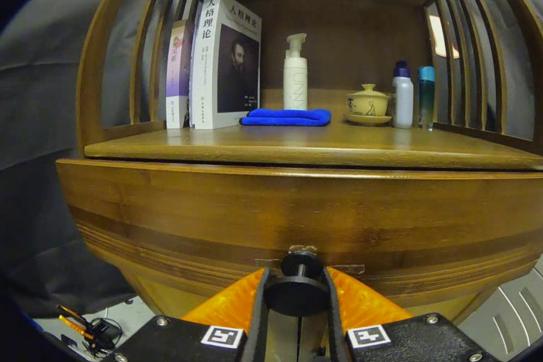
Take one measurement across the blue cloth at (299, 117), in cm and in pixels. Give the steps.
Real size ≈ 14.1 cm
Opposite edges: (244, 117), (330, 117)
Size in the image = 330 - 244 = 86 px
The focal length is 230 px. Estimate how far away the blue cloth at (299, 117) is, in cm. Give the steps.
Depth = focal length · real size / size in the image = 230 · 14.1 / 86 = 37.7 cm
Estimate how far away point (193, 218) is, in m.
0.174
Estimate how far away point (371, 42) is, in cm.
43.9
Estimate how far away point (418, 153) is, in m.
0.161
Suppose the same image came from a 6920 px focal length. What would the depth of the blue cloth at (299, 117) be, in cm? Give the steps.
Depth = focal length · real size / size in the image = 6920 · 14.1 / 86 = 1134.6 cm
